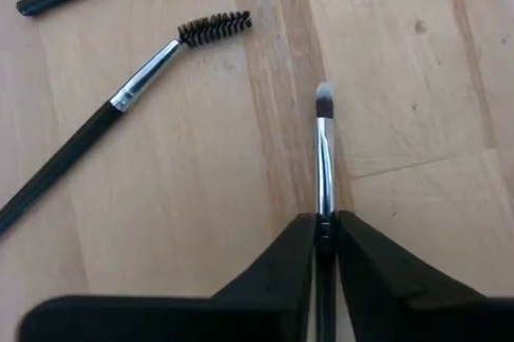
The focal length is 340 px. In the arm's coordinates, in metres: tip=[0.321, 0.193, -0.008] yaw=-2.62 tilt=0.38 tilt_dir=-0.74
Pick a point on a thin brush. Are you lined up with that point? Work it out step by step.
Thin brush: at (322, 155)
Where the gripper would land: (320, 225)
Gap right in the picture ≈ 0.000 m
Gap up in the picture ≈ 0.022 m
Picture right, in the arm's axes = (cos(yaw), sin(yaw)) = (cos(-2.62), sin(-2.62)) = (-0.867, -0.498)
Picture up, in the arm's axes = (-sin(yaw), cos(yaw)) = (0.498, -0.867)
Move = gap right * picture right + gap up * picture up = 0.000 * (-0.867, -0.498) + 0.022 * (0.498, -0.867) = (0.011, -0.019) m
Target = tip + move = (0.321, 0.193) + (0.011, -0.019) = (0.332, 0.174) m
Distance to move = sqrt(0.011^2 + (-0.019)^2) = 0.022 m
Lined up (within 0.02 m)? 0.022 >= 0.02, so no
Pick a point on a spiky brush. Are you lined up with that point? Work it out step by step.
Spiky brush: at (106, 118)
Where the gripper would land: (320, 225)
Gap right in the picture ≈ -0.069 m
Gap up in the picture ≈ 0.034 m
Picture right, in the arm's axes = (cos(yaw), sin(yaw)) = (cos(-2.62), sin(-2.62)) = (-0.867, -0.498)
Picture up, in the arm's axes = (-sin(yaw), cos(yaw)) = (0.498, -0.867)
Move = gap right * picture right + gap up * picture up = -0.069 * (-0.867, -0.498) + 0.034 * (0.498, -0.867) = (0.077, 0.005) m
Target = tip + move = (0.321, 0.193) + (0.077, 0.005) = (0.398, 0.198) m
Distance to move = sqrt(0.077^2 + 0.005^2) = 0.077 m
Lined up (within 0.02 m)? 0.077 >= 0.02, so no
